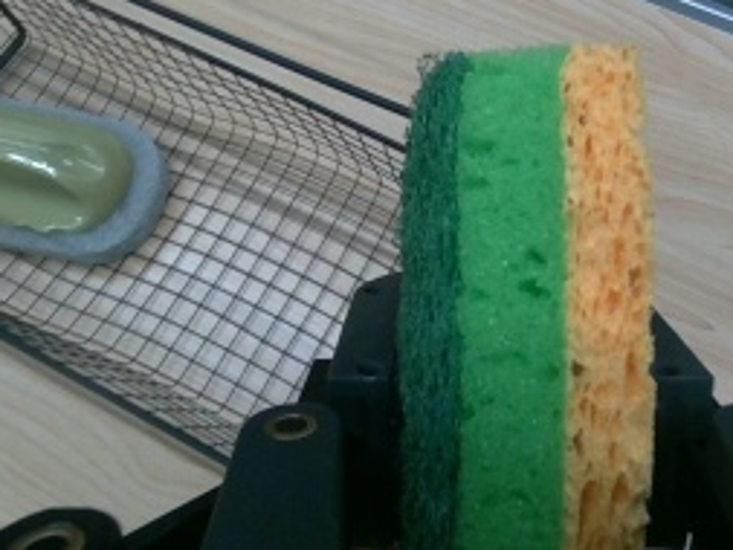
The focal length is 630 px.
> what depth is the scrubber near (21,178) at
32.3cm
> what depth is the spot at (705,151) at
33.4cm
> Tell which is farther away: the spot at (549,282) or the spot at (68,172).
the spot at (68,172)
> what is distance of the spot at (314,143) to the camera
36.0cm
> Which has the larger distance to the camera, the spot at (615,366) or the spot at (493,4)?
the spot at (493,4)
